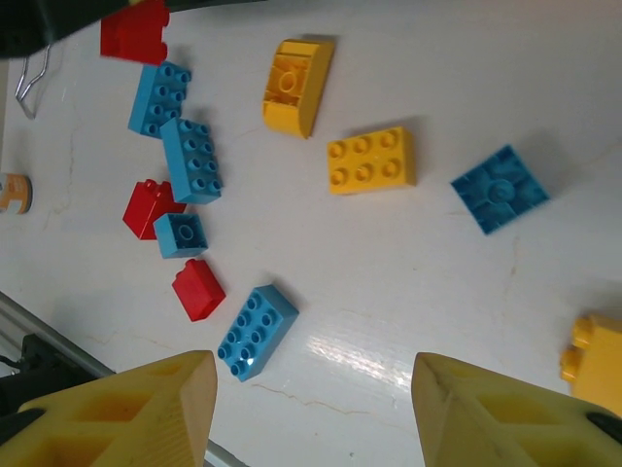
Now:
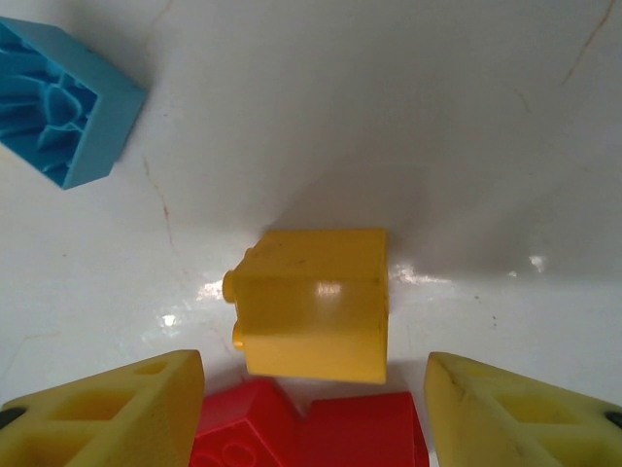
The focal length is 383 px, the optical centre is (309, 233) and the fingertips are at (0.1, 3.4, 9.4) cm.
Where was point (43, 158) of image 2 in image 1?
[478, 213]
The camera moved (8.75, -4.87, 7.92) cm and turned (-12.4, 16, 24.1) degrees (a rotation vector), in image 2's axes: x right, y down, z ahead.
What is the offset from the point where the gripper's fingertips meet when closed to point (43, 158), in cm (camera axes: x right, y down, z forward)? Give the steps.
Match in image 1: (478, 213)
Lens distortion: small
Without the rotation = (478, 213) rotated by (12.4, -16, -24.1) degrees = (330, 89)
Parallax in x = 330 - 43 = 287 px
Pixels from centre = 330 - 309 = 21 px
Depth = (focal length * move right - pixels from centre * move ahead) / parallax = (383 * 8.75 - 21 * 7.92) / 287 = (3351.25 - 166.32) / 287 = 3184.93 / 287 = 11.1 cm
Right of the camera = (x - centre x) * depth / focal length = (43 - 309) * 11.1 / 383 = -7.7 cm
Down from the camera = (y - centre y) * depth / focal length = (158 - 233) * 11.1 / 383 = -2.2 cm
Offset = (right, down, depth) - fingertips = (-7.7, -2.2, 11.1) - (0.1, 3.4, 9.4) = (-7.8, -5.6, 1.7) cm
Would the fingertips close on that exact spot? no
